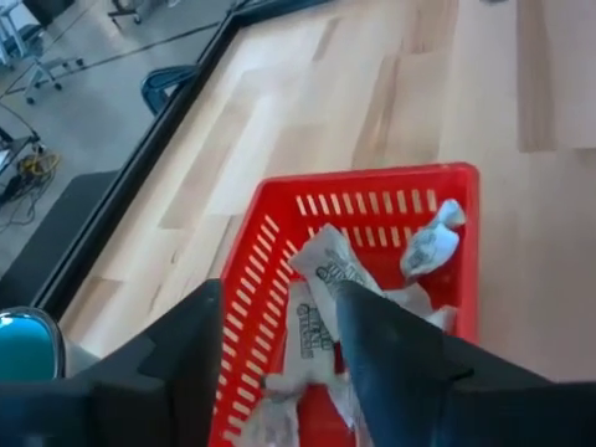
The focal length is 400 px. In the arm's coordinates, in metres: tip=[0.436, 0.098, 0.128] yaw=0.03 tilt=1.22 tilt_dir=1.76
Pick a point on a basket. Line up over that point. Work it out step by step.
Basket: at (380, 203)
Spot straight below the gripper: (369, 441)
Offset right in the image ≈ 0.038 m
Offset up in the image ≈ 0.097 m
Image right, in the arm's axes = (cos(yaw), sin(yaw)) = (cos(0.03), sin(0.03)) = (1.000, 0.030)
Image up, in the arm's axes = (-sin(yaw), cos(yaw)) = (-0.030, 1.000)
Move = offset right × image right + offset up × image up = 0.038 × (1.000, 0.030) + 0.097 × (-0.030, 1.000) = (0.035, 0.098) m
Target = tip + move = (0.436, 0.098) + (0.035, 0.098) = (0.471, 0.196) m
Distance to move = √(0.035² + 0.098²) = 0.104 m
Lined up already (within 0.02 m)? 0.104 ≥ 0.02, so no
